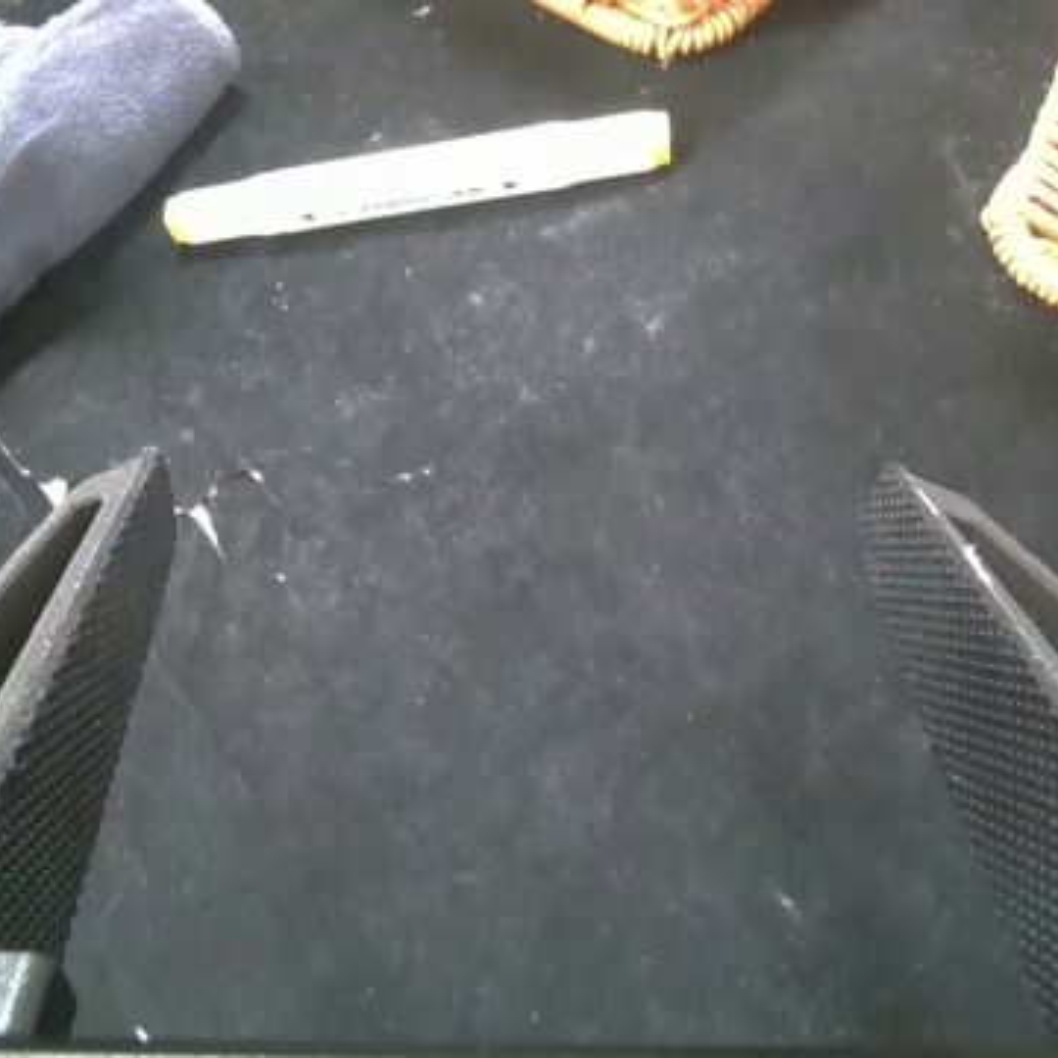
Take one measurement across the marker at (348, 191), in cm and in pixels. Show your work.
True span ≈ 15.4 cm
Opposite edges: (165, 223), (669, 136)
Span in the image = sqrt((669 - 165)^2 + (223 - 136)^2) = 511 px
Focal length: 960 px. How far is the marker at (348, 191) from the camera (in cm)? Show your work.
Depth = focal length * true span / span in the image = 960 * 15.4 / 511 = 28.9 cm
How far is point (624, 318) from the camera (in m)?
0.254
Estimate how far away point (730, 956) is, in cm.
18.7
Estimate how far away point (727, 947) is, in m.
0.188
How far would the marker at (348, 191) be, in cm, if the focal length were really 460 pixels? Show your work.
Depth = focal length * true span / span in the image = 460 * 15.4 / 511 = 13.9 cm
